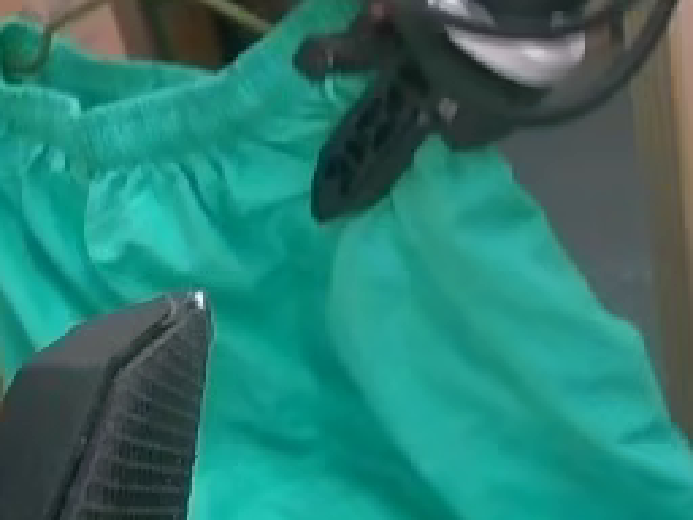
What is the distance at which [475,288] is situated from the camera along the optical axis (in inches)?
15.77

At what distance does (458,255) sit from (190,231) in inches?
4.49

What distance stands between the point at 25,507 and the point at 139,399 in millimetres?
16

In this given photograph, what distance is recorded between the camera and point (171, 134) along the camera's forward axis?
1.417 feet

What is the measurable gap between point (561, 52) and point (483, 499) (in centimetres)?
18.2

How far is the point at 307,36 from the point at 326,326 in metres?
0.116

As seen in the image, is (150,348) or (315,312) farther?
(315,312)

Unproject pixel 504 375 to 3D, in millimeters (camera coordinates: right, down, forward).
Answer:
(61, 44, 408)

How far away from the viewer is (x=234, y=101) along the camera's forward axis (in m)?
0.421

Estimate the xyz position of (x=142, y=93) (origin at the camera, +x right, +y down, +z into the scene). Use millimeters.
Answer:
(-87, -72, 463)

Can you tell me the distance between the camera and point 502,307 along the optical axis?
0.401 m

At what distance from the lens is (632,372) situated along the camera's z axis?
40.5cm

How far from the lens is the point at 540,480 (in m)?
0.413

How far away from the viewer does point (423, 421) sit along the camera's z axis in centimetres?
41.9

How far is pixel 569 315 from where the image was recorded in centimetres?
40.1

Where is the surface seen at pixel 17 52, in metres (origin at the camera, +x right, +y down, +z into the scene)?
(-0.142, -0.090, 0.468)

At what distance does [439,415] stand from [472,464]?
2.3cm

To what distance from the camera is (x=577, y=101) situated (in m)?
0.345

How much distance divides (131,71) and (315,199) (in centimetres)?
13.0
